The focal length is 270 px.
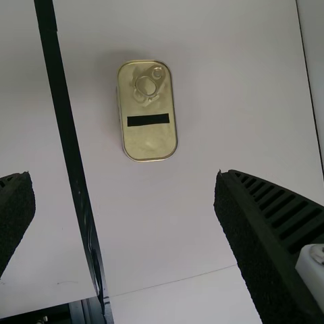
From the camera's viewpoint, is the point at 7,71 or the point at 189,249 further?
the point at 189,249

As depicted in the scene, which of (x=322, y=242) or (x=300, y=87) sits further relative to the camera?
(x=300, y=87)

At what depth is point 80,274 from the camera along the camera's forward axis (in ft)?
0.977

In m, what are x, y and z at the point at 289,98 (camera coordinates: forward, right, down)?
(0.351, 0.163, -0.081)

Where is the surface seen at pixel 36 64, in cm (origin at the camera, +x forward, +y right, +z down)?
(28.5, -14.0, -10.9)

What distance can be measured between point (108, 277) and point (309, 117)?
0.324 metres

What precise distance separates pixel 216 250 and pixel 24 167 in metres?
0.247

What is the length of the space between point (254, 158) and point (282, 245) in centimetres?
28.3

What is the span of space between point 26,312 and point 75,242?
0.095m

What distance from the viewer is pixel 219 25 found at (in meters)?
0.330

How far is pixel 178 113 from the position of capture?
0.320 m

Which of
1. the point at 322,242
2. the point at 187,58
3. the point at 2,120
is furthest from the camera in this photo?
the point at 187,58

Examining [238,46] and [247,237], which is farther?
[238,46]

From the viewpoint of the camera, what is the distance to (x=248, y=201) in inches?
3.63

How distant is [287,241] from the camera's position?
74mm

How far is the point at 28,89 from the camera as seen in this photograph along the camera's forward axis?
0.930 feet

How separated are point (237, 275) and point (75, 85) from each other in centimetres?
30.3

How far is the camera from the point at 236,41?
33.5cm

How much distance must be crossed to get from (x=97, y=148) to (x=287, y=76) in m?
0.258

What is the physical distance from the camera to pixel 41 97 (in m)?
0.286

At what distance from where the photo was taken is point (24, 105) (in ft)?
0.927

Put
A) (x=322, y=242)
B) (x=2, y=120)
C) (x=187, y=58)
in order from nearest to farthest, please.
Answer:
(x=322, y=242), (x=2, y=120), (x=187, y=58)

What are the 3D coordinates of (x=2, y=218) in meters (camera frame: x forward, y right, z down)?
(0.084, -0.053, 0.019)
